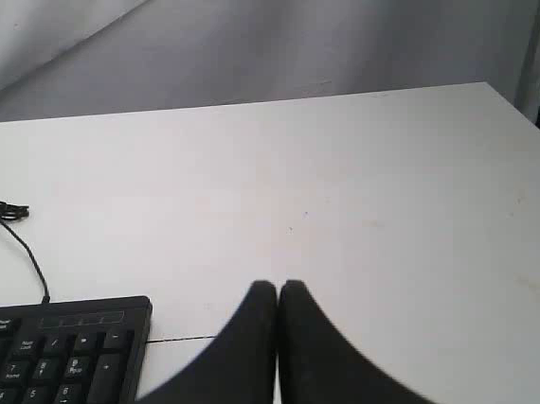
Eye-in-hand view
<question>Is the keyboard @ (55, 366) positioned less than 0.5 m from the arm's fingertips?</question>
<answer>yes</answer>
